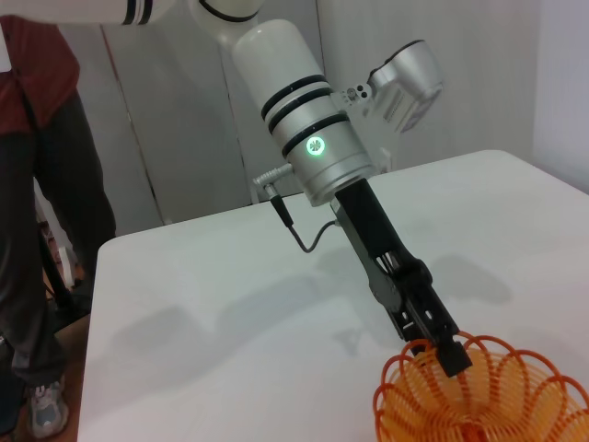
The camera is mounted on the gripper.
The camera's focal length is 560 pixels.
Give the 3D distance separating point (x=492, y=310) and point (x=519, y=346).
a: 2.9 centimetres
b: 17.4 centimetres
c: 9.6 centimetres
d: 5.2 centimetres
d
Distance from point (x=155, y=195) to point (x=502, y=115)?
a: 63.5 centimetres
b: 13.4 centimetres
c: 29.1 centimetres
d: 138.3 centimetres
d
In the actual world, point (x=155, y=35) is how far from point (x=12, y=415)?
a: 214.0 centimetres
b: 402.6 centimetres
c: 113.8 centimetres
c
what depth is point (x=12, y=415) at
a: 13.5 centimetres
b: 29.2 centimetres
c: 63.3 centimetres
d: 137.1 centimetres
d
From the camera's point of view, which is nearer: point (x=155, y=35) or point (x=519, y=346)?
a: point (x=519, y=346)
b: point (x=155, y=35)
a
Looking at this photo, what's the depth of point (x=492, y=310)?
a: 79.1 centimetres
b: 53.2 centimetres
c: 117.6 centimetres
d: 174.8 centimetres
b
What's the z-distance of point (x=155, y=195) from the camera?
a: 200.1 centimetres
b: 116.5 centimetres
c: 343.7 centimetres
a
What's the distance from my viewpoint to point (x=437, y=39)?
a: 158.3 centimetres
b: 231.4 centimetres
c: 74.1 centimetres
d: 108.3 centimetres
d
